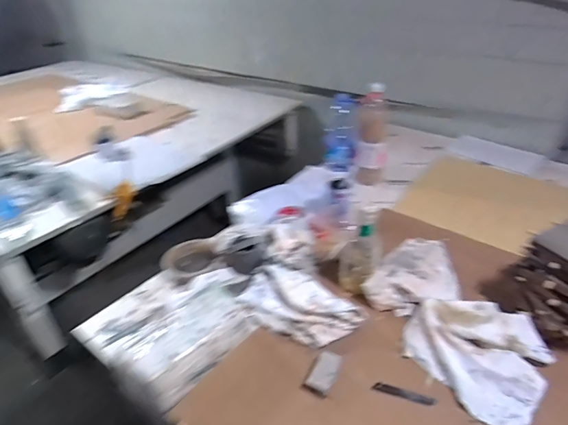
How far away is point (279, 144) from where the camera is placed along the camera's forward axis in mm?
2288

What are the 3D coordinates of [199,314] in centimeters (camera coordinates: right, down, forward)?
(-15.0, 18.1, 70.0)

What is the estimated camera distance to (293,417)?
68.2cm

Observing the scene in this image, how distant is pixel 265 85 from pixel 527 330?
68.94 inches

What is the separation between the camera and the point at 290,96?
1.988 meters

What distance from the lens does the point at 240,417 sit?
27.34 inches

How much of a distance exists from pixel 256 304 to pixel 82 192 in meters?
0.757

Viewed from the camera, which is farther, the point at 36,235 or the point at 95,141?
the point at 95,141

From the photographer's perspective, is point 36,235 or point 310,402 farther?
point 36,235

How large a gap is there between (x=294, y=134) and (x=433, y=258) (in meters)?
1.399

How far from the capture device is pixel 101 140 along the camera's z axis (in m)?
1.471

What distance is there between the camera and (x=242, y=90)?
2.234 metres

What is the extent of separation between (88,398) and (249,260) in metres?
1.214

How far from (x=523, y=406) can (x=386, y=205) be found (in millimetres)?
673

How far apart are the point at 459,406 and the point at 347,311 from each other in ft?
0.777

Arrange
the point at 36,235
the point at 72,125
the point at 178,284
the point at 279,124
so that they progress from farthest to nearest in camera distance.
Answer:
the point at 72,125
the point at 279,124
the point at 36,235
the point at 178,284

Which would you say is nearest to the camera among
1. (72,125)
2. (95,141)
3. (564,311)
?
(564,311)

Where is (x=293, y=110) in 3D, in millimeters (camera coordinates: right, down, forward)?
(48, -531, 2037)

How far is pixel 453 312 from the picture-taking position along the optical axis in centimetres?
75.1

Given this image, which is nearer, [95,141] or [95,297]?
[95,141]

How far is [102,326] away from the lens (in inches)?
31.84

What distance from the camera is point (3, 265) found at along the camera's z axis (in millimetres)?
1053

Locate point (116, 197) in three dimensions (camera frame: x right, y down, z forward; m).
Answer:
(-0.508, -0.045, 1.190)
